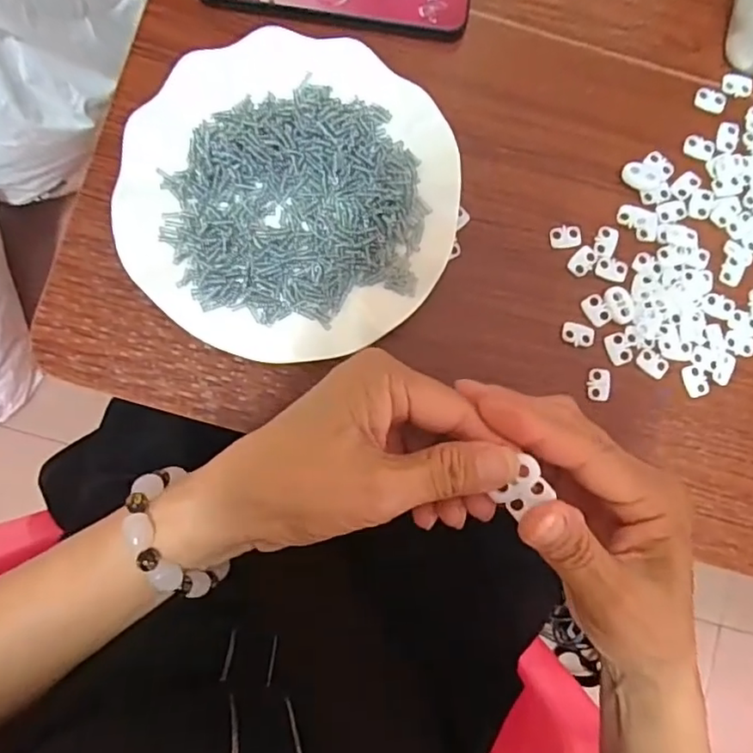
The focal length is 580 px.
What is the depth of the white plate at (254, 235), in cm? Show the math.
Endpoints: (111, 194), (460, 194)
Real span: about 19.9 cm
Span in the image = 460 - 111 = 349 px
Distance from the camera = focal length * real span / span in the image = 580 * 19.9 / 349 = 33.1 cm
